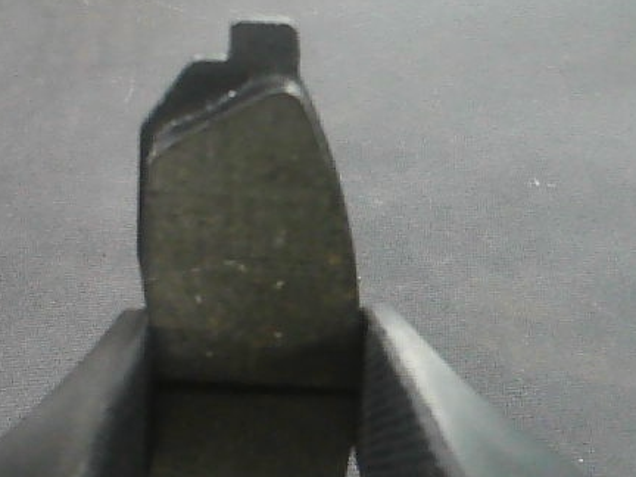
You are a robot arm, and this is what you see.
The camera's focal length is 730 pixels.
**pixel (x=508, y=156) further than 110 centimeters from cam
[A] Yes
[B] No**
[B]

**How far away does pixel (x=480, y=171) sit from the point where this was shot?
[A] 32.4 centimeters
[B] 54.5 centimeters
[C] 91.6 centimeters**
[B]

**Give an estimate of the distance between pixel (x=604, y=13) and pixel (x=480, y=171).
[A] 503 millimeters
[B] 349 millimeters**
[B]

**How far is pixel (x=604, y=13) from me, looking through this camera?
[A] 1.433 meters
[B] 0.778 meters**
[B]

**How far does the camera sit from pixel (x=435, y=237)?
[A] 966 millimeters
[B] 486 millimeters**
[B]

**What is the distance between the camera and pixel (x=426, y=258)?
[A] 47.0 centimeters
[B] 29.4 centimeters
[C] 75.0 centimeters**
[A]

